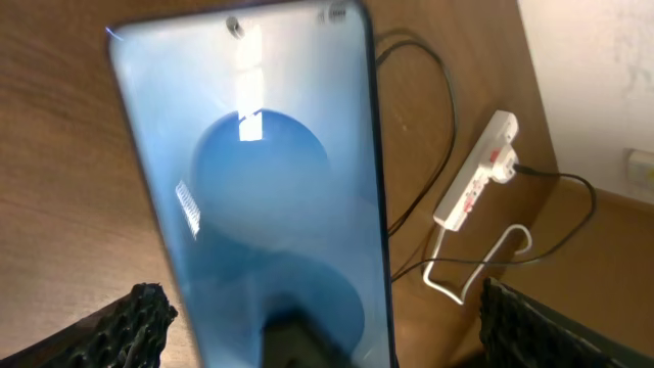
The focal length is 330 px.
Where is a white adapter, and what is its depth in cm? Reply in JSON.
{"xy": [492, 158], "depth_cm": 49.0}
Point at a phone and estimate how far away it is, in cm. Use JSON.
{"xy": [248, 83], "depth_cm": 9.0}
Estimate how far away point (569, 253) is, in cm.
78.5
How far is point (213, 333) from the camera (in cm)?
11.9
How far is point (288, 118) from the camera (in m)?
0.09
